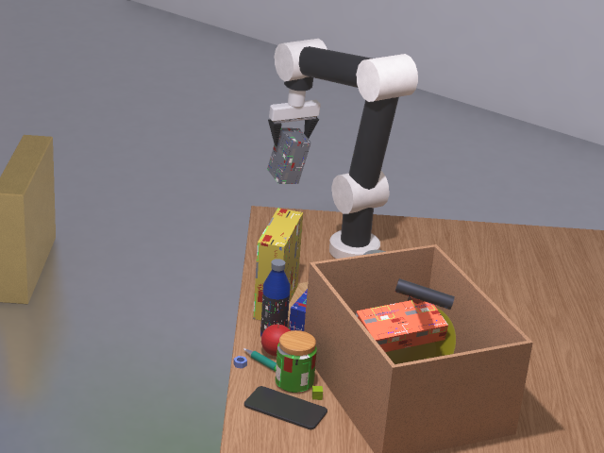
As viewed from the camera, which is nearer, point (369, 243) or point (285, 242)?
point (285, 242)

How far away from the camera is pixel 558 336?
280.1 cm

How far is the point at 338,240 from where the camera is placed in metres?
3.062

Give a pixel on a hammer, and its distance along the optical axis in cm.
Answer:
[424,294], 232.0 cm

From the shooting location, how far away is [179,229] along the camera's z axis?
4.620m

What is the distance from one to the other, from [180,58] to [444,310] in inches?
149.61

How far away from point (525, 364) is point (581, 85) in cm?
340.0

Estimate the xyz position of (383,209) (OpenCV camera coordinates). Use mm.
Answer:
(324, -65, 4878)

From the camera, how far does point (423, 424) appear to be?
235.2 centimetres

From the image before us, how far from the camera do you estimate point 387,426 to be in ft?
7.605

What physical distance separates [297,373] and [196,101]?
11.071 ft

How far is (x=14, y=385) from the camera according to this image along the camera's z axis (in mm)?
3690

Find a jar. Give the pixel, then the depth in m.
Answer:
(295, 361), 2.498 m

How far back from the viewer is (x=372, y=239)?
3.078 meters

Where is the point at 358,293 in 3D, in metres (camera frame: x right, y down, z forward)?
(0.121, 0.143, 2.653)

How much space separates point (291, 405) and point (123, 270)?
1.949 m

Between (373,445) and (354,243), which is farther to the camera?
(354,243)

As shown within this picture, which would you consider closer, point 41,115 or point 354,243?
point 354,243

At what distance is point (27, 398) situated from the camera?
3.636 metres
